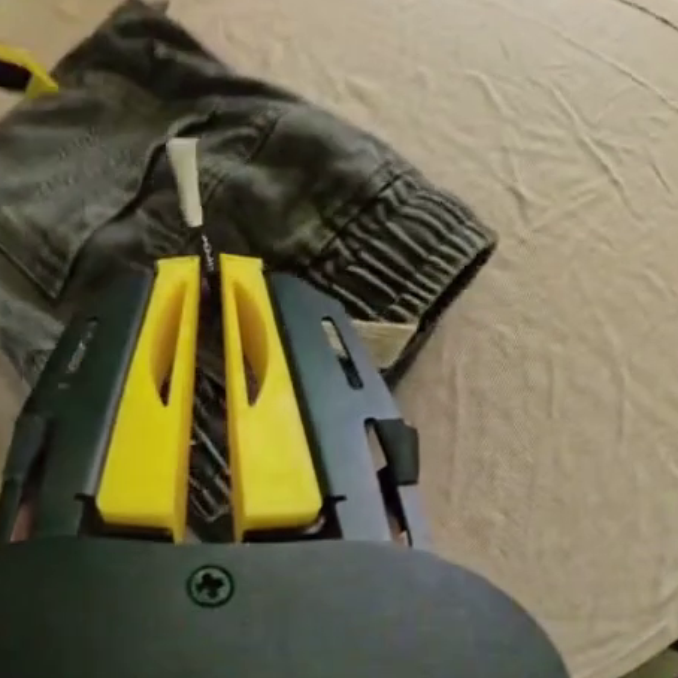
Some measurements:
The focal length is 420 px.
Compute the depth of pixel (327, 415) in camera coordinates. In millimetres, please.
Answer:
80 millimetres
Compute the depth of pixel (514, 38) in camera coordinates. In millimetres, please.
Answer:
310 millimetres
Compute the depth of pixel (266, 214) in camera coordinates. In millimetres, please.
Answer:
181 millimetres
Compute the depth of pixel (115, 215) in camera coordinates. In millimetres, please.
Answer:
188 millimetres
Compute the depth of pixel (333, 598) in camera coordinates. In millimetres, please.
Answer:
52 millimetres
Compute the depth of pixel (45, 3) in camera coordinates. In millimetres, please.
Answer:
332 millimetres
